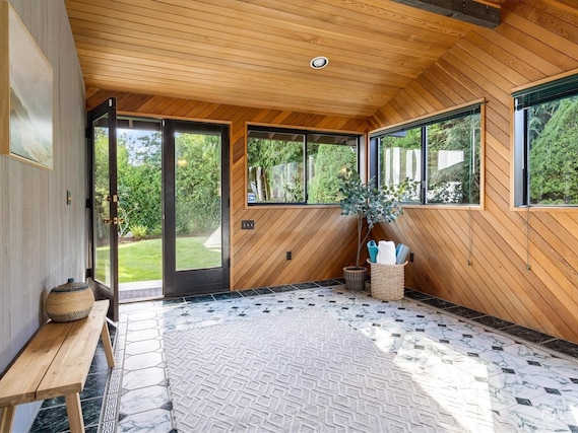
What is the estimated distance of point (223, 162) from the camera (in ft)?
14.2

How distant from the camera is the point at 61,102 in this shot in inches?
97.7

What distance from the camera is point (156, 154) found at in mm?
5194

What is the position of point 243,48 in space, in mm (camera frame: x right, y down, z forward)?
(-440, -1623, 3368)

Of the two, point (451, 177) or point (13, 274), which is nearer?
point (13, 274)

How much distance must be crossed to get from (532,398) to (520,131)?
87.4 inches

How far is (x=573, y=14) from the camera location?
2650 mm

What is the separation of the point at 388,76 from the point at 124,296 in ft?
13.6

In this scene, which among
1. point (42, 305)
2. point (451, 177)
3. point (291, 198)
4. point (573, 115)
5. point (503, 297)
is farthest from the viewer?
point (291, 198)

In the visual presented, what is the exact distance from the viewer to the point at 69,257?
2698 mm

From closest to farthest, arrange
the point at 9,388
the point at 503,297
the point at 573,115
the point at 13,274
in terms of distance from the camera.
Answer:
1. the point at 9,388
2. the point at 13,274
3. the point at 573,115
4. the point at 503,297

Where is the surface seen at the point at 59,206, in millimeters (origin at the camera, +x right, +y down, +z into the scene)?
(-1543, -68, 2361)

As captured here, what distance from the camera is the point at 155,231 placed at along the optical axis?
608cm

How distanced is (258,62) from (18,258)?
2860 millimetres

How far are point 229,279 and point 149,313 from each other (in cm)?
108

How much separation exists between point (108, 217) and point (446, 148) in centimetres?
364

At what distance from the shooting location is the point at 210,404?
1976mm

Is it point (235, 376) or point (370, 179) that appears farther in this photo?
point (370, 179)

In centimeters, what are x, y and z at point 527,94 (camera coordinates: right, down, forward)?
(205, -105, 298)

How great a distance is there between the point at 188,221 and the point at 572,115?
383cm

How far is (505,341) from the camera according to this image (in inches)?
109

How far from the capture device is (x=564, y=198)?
9.24ft

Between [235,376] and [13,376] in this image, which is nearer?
[13,376]
